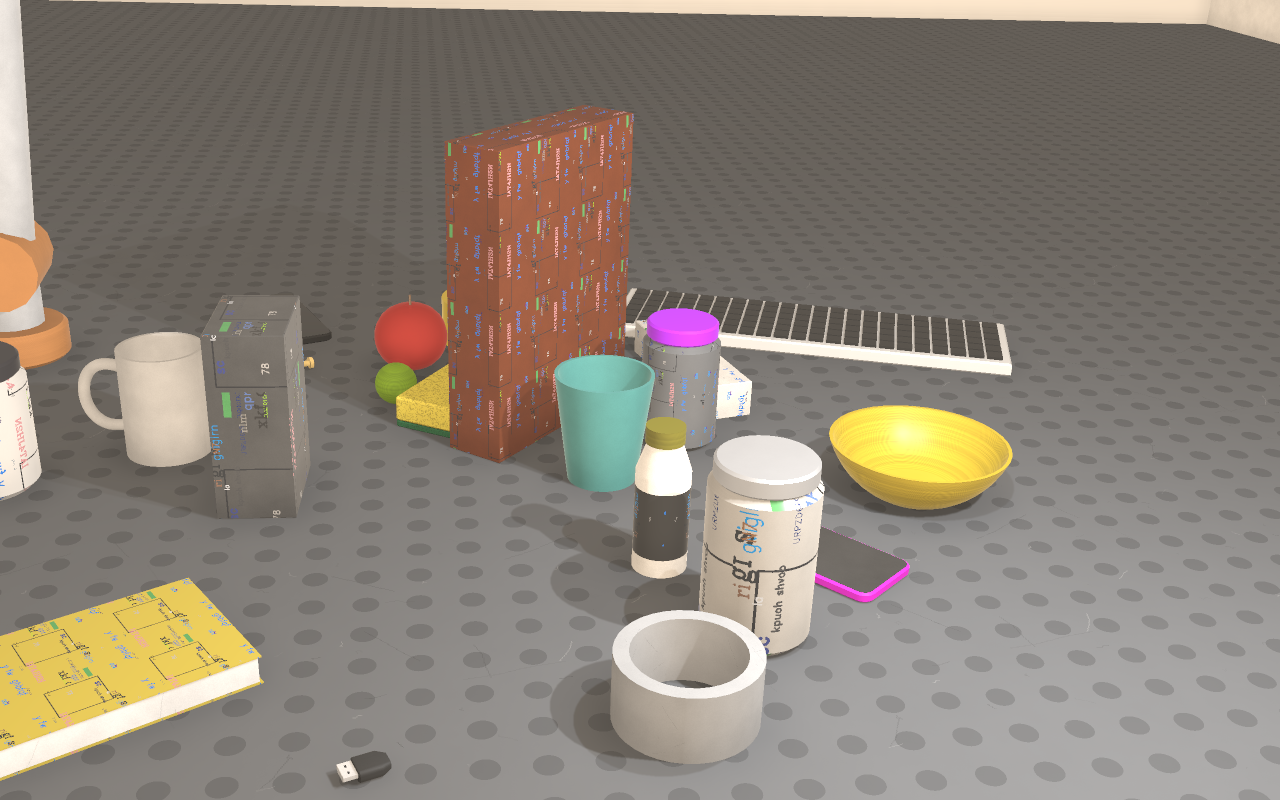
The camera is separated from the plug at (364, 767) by 0.783 m.
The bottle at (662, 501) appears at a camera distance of 0.981 m.
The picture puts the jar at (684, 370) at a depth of 1.173 m.
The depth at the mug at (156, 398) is 1.118 m.
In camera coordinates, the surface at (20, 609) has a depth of 0.935 m.
